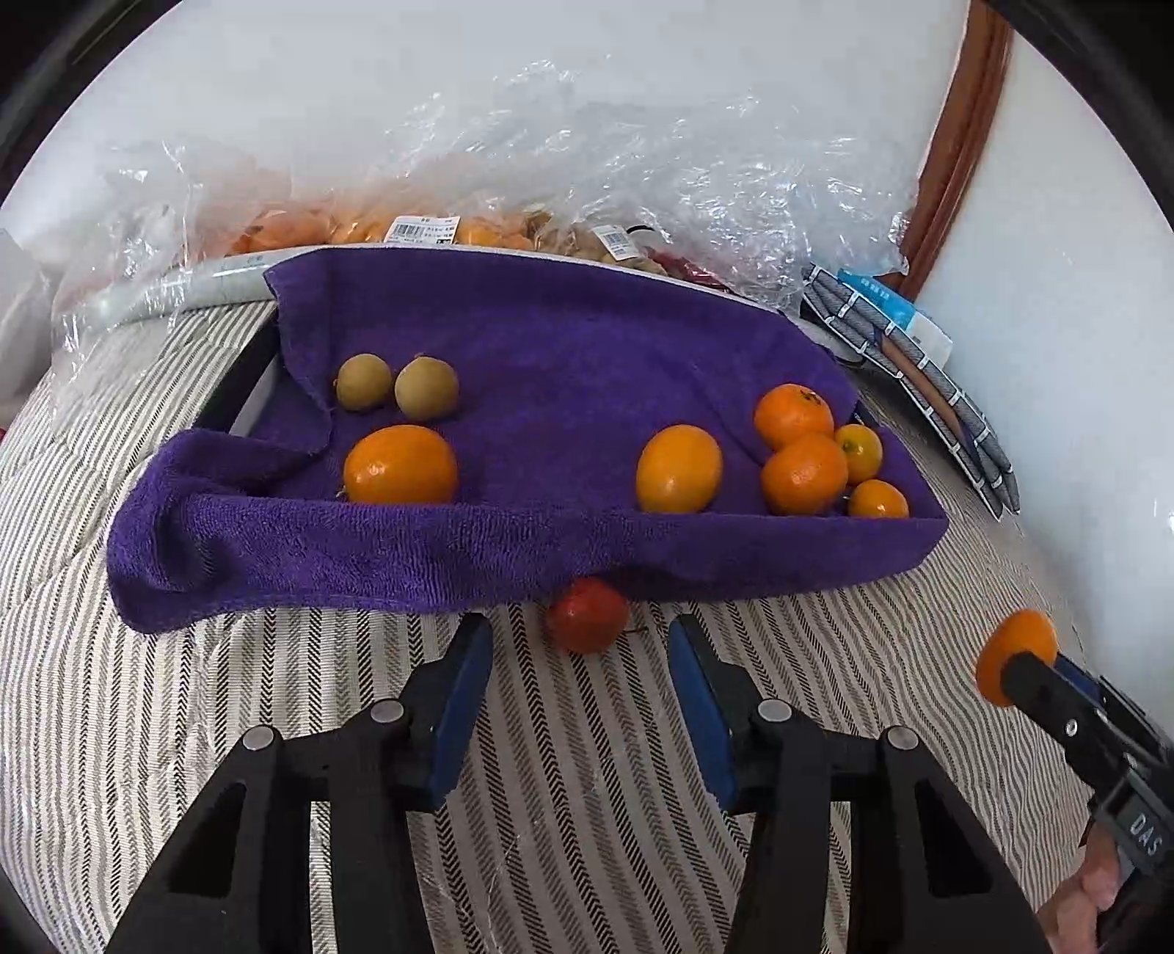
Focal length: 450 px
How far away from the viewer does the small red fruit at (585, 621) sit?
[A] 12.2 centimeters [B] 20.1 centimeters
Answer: [A]
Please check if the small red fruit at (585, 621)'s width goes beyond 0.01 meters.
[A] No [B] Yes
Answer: [B]
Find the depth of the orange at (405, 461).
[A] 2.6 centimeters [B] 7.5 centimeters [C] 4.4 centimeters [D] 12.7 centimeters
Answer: [D]
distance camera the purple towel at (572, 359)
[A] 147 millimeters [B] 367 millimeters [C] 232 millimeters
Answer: [C]
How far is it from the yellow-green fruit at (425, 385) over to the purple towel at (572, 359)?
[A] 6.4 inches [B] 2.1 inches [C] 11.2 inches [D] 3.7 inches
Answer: [D]
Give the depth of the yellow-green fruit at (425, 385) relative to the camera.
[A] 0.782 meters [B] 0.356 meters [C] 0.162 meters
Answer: [C]
